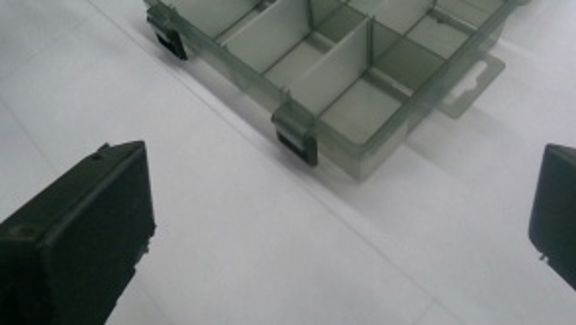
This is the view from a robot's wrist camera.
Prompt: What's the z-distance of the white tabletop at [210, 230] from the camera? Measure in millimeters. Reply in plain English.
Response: In this image, the depth of the white tabletop at [210, 230] is roughly 225 millimeters.

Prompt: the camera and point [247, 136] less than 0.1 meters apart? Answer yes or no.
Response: no

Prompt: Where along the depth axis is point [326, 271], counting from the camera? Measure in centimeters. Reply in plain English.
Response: The range from the camera to point [326, 271] is 20.6 centimeters.

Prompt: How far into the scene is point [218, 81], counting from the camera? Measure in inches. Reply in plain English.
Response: The distance between the lens and point [218, 81] is 10.6 inches.

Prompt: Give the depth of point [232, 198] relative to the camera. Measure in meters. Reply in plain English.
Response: Relative to the camera, point [232, 198] sits at a depth of 0.231 meters.

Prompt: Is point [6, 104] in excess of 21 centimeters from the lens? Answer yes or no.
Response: yes

